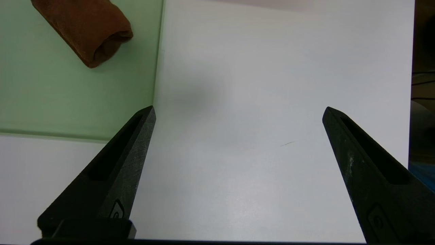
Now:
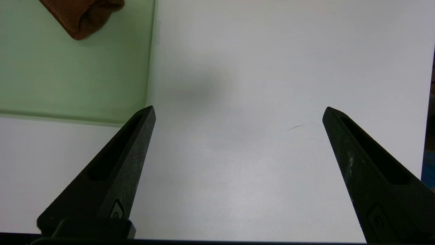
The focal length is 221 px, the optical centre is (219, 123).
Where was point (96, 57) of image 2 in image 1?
[106, 82]
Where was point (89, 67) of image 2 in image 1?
[100, 91]
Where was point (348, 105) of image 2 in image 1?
hidden
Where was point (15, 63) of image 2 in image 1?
[34, 88]
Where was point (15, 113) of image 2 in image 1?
[32, 133]
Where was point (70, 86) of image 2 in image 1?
[82, 108]
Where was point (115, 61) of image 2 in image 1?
[124, 85]
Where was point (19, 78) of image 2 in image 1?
[37, 101]
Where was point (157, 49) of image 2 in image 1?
[161, 74]
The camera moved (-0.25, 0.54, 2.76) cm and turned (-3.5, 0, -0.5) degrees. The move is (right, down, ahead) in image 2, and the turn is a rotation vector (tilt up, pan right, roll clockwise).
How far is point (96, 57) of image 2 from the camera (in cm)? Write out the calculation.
Match in image 1: (106, 82)
Lens distortion: small
Corrected for the turn = (106, 82) rotated by (3.5, 0, 0.5) degrees = (105, 67)
Disparity in y = 67 - 57 = 10 px
Pixels from centre = 67 - 123 = -56 px
Depth = (focal length · move down - pixels from centre · move ahead) / disparity = (221 · 0.54 - (-56) · 2.76) / 10 = (119.34 - (-154.56)) / 10 = 273.9 / 10 = 27.4 cm
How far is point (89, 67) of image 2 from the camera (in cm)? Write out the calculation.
Match in image 1: (100, 91)
Lens distortion: small
Corrected for the turn = (100, 91) rotated by (3.5, 0, 0.5) degrees = (99, 76)
Disparity in x = 99 - 89 = 10 px
Pixels from centre = 99 - 219 = -120 px
Depth = (focal length · move right - pixels from centre · move ahead) / disparity = (221 · (-0.25) - (-120) · 2.76) / 10 = (-55.25 - (-331.2)) / 10 = 275.95 / 10 = 27.6 cm
